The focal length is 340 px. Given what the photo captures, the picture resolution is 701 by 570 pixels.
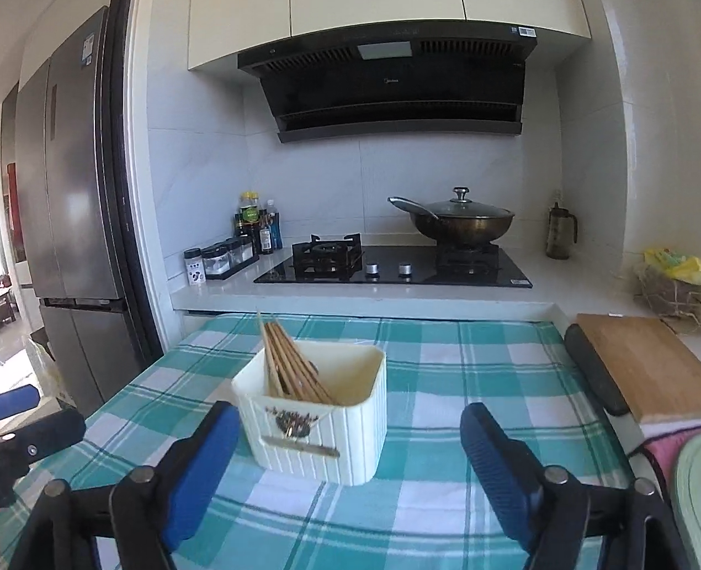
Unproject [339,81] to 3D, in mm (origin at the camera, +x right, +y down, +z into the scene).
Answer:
(-34, -680, 985)

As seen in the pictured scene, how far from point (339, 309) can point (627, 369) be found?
0.617 metres

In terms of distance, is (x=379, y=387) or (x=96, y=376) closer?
(x=379, y=387)

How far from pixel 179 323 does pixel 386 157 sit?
3.053 ft

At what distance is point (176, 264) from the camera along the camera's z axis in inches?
36.85

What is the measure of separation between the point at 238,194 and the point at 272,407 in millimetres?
1128

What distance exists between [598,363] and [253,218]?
118.9 centimetres

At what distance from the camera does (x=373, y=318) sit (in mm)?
778

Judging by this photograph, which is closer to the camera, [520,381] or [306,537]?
[306,537]

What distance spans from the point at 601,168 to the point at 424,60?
624mm

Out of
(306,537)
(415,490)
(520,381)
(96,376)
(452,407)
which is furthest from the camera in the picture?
(96,376)

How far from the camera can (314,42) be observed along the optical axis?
79.4cm

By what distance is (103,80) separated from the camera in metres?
0.656

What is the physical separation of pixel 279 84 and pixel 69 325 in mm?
1267

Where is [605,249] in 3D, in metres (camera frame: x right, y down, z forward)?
(0.723, -0.115, 0.760)

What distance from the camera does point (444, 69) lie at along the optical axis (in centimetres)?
89.5

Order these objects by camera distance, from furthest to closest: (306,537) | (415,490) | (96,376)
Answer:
(96,376)
(415,490)
(306,537)

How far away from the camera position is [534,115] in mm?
1022

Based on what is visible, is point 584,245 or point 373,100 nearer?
point 584,245

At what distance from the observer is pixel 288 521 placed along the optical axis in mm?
298

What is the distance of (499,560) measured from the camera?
0.224m

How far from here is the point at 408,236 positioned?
128.4 cm

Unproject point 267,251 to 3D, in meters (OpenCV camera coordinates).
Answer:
(-0.320, -0.132, 1.292)
